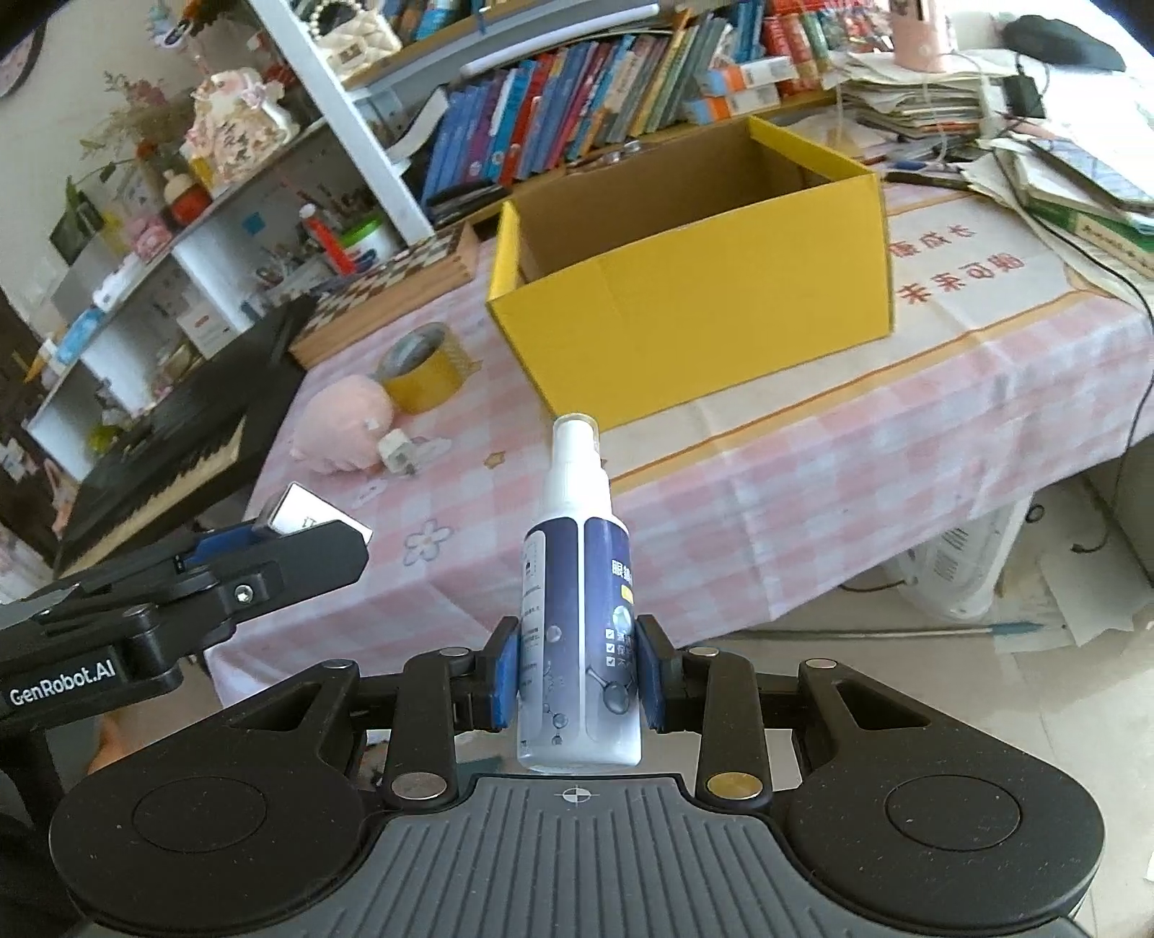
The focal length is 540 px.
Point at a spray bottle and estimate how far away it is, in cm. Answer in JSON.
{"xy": [578, 636], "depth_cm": 12.4}
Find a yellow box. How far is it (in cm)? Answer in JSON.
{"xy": [693, 304], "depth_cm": 28.7}
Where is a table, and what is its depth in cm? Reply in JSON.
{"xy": [794, 477], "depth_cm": 29.7}
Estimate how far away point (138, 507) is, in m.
0.704
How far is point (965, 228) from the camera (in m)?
0.347
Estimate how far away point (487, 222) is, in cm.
74.3
